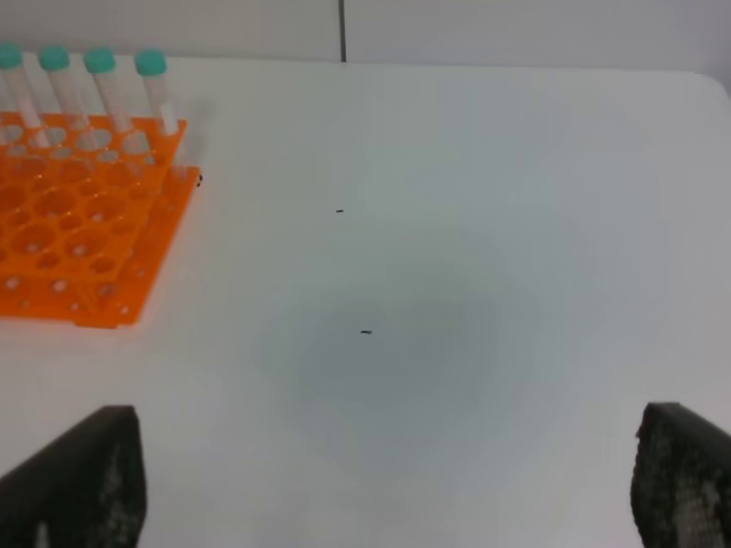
In this picture, the rack located at [80, 240] is left of the gripper or right?

left

What distance along the pointing axis separates the jaws from the rack located at [80, 240]? Use mm. Just the number.

342

